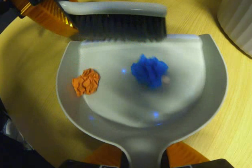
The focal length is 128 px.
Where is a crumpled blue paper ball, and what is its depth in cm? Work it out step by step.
Pixel: (149, 69)
Opposite edges: (133, 63), (162, 78)
Span in the image = sqrt((162 - 133)^2 + (78 - 63)^2) = 33 px
Real span: about 4.2 cm
Distance from the camera = focal length * real span / span in the image = 128 * 4.2 / 33 = 16.3 cm
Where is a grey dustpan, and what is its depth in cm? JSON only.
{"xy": [144, 111], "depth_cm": 14.5}
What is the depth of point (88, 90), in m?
0.152
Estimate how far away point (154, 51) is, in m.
0.170
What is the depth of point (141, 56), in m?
0.167
